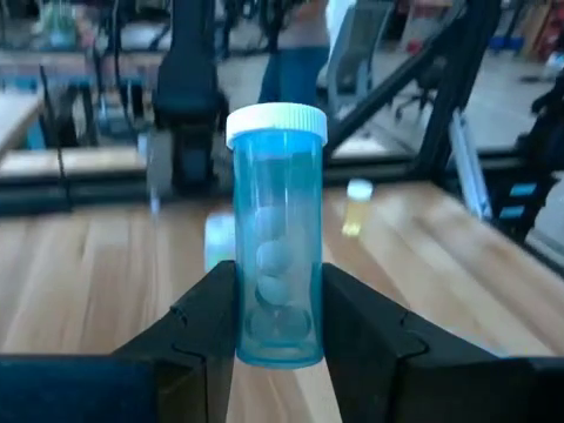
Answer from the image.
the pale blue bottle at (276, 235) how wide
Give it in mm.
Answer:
21 millimeters.
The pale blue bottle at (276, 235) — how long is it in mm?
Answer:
63 millimeters.
